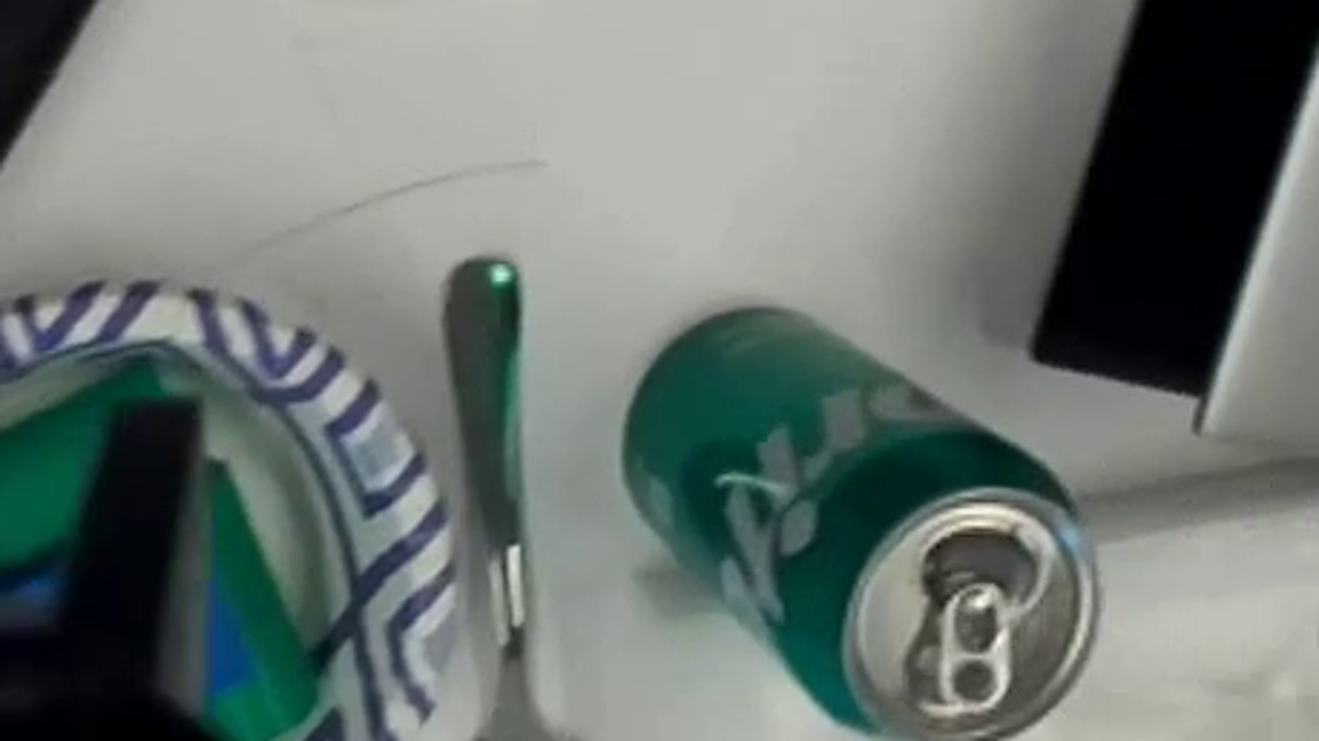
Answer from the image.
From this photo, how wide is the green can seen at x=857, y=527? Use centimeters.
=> 6.1 cm
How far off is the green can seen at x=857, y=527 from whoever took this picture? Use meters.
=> 0.402 m
